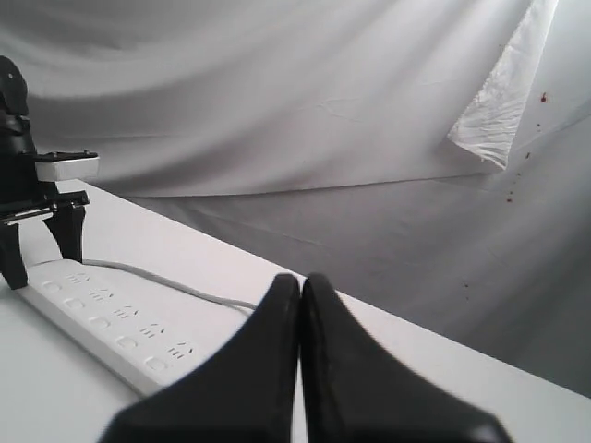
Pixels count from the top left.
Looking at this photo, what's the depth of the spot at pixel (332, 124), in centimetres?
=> ~127 cm.
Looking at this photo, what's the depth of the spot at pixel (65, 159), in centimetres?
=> ~50 cm.
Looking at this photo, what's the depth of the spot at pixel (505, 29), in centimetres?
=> ~112 cm.
